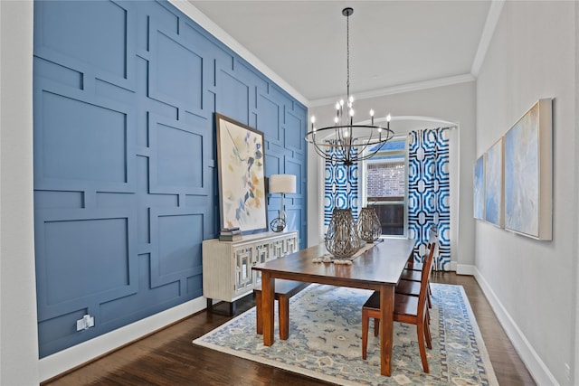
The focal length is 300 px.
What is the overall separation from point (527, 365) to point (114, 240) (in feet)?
10.3

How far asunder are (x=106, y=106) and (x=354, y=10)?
2525mm

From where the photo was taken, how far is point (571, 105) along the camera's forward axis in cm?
157

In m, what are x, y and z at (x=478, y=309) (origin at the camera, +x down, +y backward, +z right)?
(1.23, -3.21, 1.99)

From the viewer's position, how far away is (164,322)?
2.79 m

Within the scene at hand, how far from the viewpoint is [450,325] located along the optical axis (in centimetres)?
277

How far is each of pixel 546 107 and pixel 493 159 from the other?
1.38 meters

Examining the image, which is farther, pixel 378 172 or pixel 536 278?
pixel 378 172

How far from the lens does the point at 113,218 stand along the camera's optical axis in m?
2.36

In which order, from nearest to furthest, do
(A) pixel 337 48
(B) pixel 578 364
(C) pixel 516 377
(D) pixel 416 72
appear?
(B) pixel 578 364 < (C) pixel 516 377 < (A) pixel 337 48 < (D) pixel 416 72

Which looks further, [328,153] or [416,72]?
[328,153]

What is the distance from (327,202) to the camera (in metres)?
6.02

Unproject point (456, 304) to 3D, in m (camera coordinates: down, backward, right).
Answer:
(1.23, -3.36, 1.85)

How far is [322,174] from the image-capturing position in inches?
238

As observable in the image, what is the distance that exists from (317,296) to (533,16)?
10.4 feet

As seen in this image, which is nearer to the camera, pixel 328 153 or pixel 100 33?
pixel 100 33

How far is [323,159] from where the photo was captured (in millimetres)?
6043

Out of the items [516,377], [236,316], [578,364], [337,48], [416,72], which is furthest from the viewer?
[416,72]

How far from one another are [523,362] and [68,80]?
3.76 m

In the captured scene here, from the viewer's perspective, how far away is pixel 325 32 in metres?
3.53

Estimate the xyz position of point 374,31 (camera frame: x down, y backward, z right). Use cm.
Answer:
(-187, -351, 98)

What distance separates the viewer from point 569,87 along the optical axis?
5.23 feet

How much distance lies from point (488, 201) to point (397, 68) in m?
2.35
